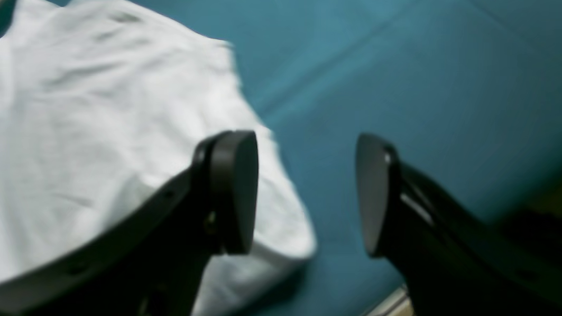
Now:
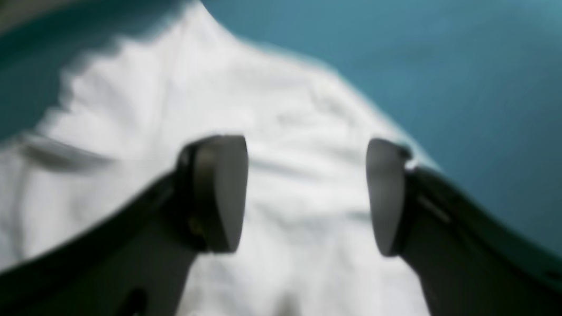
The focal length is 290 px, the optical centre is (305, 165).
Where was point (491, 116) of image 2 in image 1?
[252, 1]
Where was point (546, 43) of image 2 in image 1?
out of view
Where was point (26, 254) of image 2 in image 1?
out of view
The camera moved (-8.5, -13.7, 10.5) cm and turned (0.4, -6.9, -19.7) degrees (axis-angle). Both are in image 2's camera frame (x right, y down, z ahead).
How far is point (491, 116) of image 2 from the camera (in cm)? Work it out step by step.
Same point in image 1: (252, 1)
Lens distortion: small
Corrected for the turn = (252, 1) rotated by (-0.4, 6.9, 19.7) degrees = (344, 2)
Disparity in x = 344 - 491 = -147 px
Pixels from centre = 344 - 305 = 39 px
Depth = (focal length × move right - pixels from centre × move ahead) / disparity = (290 × (-8.5) - 39 × 10.5) / (-147) = (-2465 - 409.5) / (-147) = -2874.5 / (-147) = 19.6 cm
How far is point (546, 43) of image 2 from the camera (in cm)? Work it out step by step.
Same point in image 1: out of view, so can't triangulate
Depth ≈ 21.7 cm
